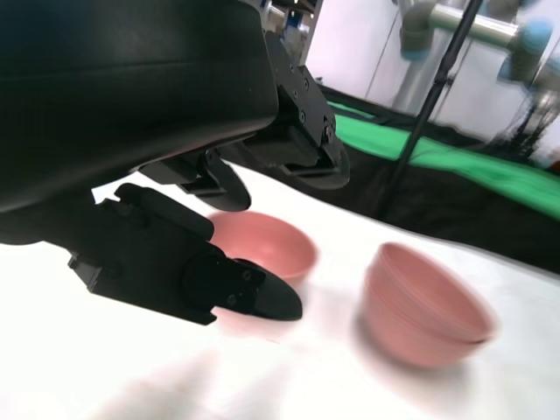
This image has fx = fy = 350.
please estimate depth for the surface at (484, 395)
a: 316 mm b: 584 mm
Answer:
a
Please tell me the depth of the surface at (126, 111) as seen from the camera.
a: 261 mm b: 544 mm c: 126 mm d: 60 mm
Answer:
d
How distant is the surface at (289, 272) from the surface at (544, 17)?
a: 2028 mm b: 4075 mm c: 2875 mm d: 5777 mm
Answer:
a
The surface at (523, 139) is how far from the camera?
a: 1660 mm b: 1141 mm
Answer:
b
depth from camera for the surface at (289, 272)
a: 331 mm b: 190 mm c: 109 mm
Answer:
a
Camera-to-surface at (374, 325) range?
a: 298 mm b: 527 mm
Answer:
a
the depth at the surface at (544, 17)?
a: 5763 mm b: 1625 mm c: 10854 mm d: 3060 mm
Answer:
b
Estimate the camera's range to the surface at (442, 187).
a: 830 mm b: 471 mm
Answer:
a
